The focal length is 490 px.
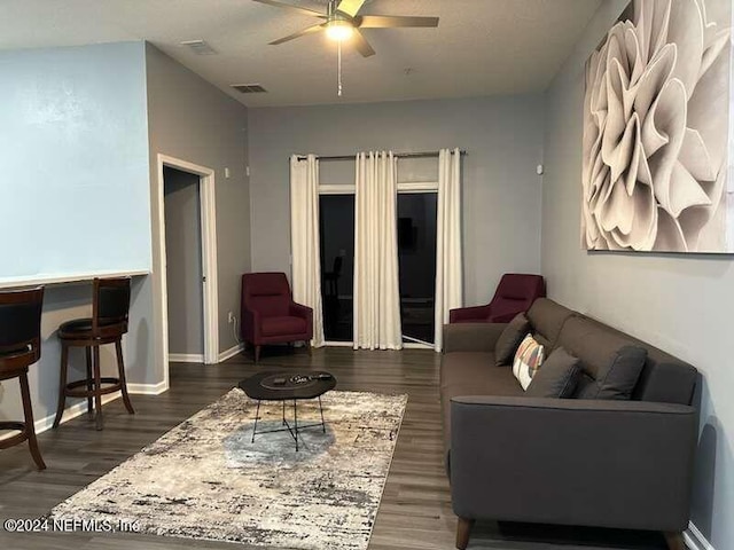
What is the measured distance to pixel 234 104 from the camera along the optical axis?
5.88 meters

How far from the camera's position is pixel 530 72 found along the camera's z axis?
16.3 feet

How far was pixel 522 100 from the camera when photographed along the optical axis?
5754 mm

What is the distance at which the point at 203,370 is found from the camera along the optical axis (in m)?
5.08

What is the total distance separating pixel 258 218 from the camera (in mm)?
6371

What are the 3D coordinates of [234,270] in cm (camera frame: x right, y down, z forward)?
(-160, -5, 592)

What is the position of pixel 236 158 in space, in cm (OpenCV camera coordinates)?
(-158, -141, 595)

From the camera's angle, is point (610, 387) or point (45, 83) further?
point (45, 83)

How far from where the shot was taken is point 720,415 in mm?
1889

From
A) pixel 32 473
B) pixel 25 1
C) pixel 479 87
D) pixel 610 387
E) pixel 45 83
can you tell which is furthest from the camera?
pixel 479 87

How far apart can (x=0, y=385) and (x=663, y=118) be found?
157 inches

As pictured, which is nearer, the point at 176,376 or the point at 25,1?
the point at 25,1

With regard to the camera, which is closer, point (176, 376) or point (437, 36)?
point (437, 36)

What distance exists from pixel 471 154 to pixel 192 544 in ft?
16.5

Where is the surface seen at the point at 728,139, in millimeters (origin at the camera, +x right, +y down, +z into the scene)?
(1280, -481, 1733)

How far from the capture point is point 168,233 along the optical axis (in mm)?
5512

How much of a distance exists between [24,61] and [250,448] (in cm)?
396

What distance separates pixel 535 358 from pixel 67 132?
13.9ft

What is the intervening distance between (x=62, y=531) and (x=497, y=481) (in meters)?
1.93

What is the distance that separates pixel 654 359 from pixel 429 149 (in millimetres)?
4314

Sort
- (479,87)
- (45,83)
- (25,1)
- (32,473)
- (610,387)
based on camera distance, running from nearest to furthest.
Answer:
(610,387), (32,473), (25,1), (45,83), (479,87)

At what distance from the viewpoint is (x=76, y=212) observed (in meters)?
4.28

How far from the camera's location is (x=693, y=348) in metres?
2.07
